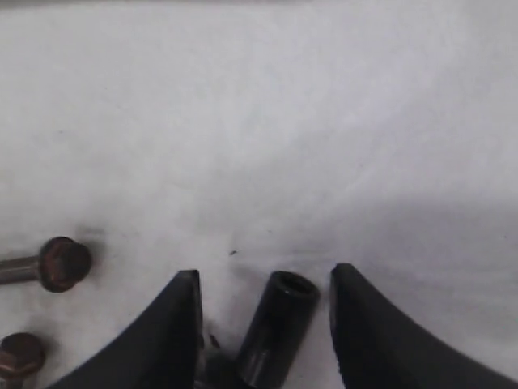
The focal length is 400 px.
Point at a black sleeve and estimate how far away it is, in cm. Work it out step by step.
Location: (279, 328)
Endpoints: (251, 321), (301, 342)
Apparent size = √((301 - 251)² + (342 - 321)²) = 54 px
True size ≈ 1.8 cm
Distance from the camera = focal length · true size / apparent size = 400 · 1.8 / 54 = 13.3 cm
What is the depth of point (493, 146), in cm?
12.5
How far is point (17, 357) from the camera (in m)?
0.150
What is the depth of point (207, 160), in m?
0.144
